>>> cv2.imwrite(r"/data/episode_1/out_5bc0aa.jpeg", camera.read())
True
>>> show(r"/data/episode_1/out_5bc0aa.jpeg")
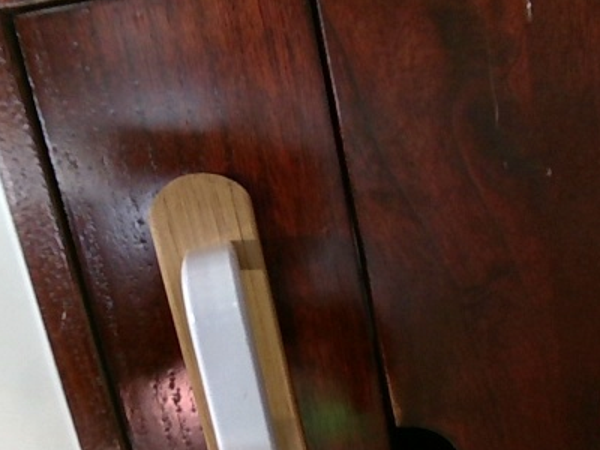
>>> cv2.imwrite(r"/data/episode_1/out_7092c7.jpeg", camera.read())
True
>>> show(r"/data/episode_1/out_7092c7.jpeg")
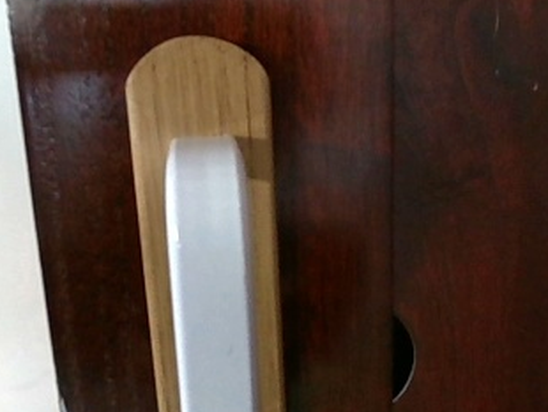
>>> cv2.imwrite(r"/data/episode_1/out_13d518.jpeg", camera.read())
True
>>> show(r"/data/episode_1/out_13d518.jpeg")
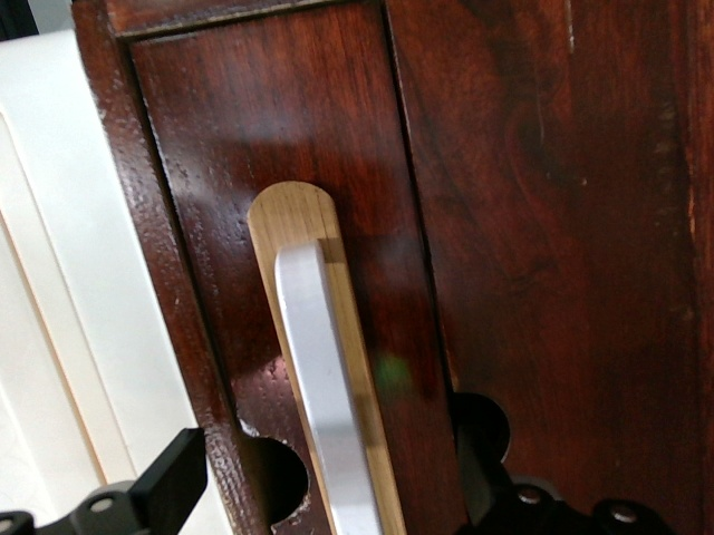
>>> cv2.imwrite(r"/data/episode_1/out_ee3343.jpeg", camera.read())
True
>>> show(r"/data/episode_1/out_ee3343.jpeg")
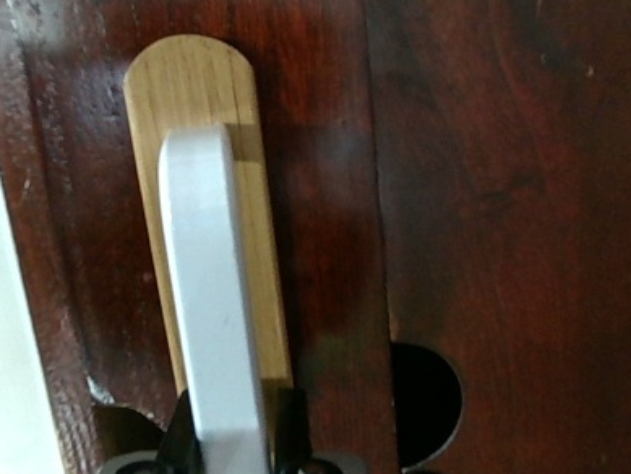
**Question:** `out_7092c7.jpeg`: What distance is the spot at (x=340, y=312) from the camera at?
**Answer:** about 0.156 m

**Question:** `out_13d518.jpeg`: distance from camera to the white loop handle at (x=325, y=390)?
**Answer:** about 0.128 m

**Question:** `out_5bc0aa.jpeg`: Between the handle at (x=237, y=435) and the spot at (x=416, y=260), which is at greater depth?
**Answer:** the spot at (x=416, y=260)

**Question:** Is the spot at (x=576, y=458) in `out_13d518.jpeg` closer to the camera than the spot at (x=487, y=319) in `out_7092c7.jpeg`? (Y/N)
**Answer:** Y

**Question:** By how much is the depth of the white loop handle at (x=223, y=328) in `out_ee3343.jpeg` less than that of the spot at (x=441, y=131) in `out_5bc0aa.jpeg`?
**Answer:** 0.042 m

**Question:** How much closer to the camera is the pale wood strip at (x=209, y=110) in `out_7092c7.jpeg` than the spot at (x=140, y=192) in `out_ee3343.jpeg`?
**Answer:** 0.022 m

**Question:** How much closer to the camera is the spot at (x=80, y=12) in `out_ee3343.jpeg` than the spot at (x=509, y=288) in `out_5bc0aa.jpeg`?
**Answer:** 0.032 m

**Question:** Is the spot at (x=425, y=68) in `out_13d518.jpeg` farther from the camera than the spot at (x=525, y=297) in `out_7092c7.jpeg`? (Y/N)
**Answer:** N

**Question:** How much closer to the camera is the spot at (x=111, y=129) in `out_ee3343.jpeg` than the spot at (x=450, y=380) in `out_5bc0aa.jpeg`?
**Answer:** 0.024 m

